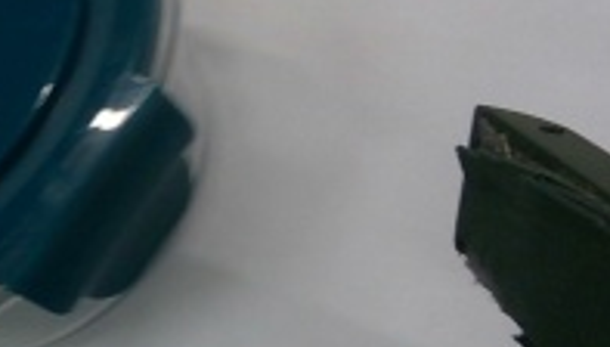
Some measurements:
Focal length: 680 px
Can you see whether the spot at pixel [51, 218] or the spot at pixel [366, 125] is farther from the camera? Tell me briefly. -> Looks like the spot at pixel [366, 125].
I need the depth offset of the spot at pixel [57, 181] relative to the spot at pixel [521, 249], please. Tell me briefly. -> Estimated 4.1 cm.
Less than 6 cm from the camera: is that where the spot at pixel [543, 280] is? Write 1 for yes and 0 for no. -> 0
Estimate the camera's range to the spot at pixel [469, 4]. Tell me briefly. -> 20.7 cm, roughly.
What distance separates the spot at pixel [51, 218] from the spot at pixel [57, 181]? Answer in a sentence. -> My estimate is 0.8 cm.
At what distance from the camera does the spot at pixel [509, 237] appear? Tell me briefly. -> About 9.2 cm.
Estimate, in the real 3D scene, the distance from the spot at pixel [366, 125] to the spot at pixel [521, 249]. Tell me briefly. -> Estimated: 11.1 cm.
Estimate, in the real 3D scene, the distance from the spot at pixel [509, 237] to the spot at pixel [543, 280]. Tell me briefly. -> Just about 0.7 cm.
